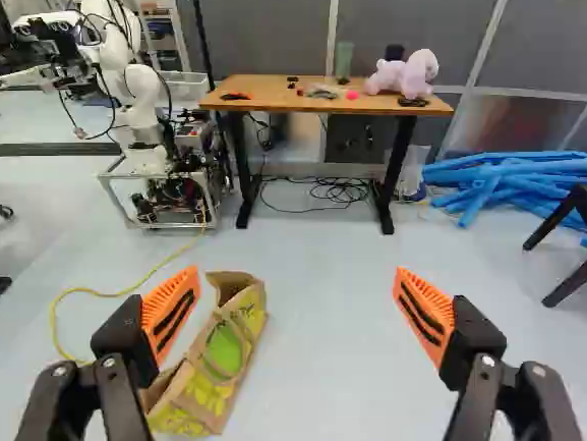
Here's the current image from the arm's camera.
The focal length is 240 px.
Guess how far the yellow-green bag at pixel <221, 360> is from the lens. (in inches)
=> 30.6
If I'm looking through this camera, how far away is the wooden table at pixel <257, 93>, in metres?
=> 1.104
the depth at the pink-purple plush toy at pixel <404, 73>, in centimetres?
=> 104.3
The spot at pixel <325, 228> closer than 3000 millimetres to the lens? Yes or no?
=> yes
